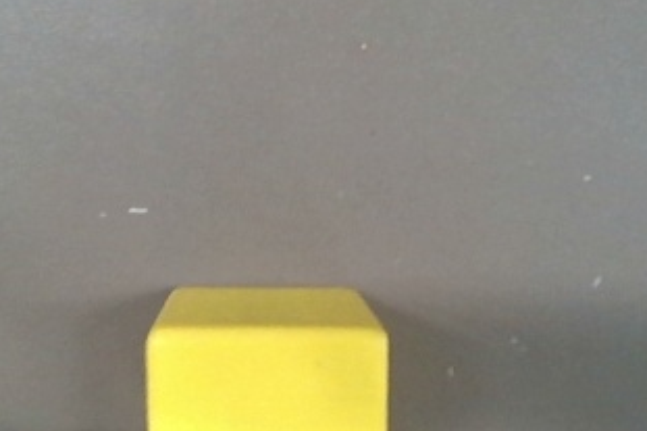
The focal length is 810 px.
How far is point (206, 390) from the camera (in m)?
0.16
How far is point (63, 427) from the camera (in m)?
0.22
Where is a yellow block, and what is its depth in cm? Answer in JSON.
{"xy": [265, 377], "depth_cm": 16.3}
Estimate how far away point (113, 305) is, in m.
0.22
